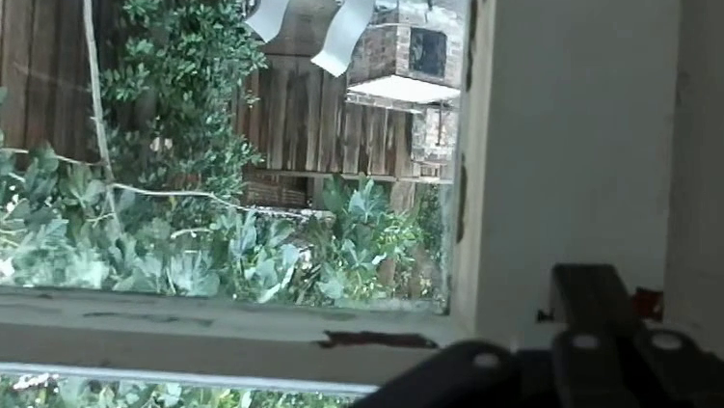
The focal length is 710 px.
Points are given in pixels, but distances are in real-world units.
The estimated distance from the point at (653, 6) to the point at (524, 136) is 2 in.
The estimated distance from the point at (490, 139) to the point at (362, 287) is 135 in.
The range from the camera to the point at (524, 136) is 7 in.
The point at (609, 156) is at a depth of 7 in.
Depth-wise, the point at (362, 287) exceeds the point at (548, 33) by 134 in.
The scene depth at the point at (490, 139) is 7 in.
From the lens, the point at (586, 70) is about 7 in away.
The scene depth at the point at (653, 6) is 7 in.
